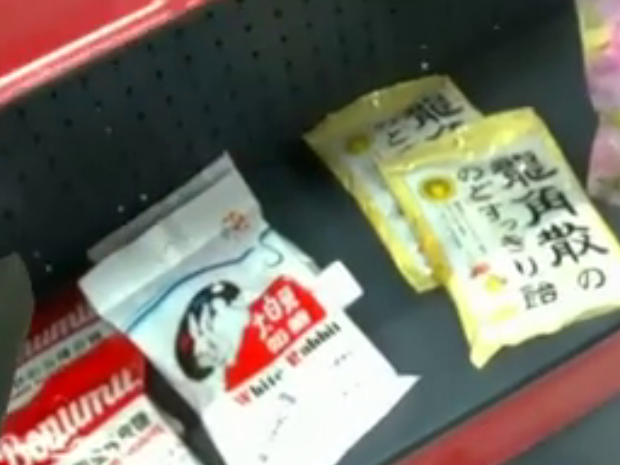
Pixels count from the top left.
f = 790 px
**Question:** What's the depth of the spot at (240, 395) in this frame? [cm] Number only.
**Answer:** 51.1

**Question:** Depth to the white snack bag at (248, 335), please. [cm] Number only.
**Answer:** 53.2

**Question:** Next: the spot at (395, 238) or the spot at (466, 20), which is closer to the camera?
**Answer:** spot at (395, 238)

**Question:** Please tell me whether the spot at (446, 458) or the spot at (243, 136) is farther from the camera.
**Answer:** spot at (243, 136)

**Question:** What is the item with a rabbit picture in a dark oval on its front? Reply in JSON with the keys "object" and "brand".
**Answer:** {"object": "bag of candy", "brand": "White Rabbit"}

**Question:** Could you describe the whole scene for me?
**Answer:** Several packaged sweets lie on a dark store shelf with a perforated back panel and red edging, seen at a tilt. A white bag with a rabbit picture sits near the middle, with red and white packages to its lower left and two overlapping yellow-edged bags with Japanese writing to its right. Part of a pinkish package shows at the right edge.

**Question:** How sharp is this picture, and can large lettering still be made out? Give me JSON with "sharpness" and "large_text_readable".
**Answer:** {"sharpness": "somewhat blurry", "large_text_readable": true}

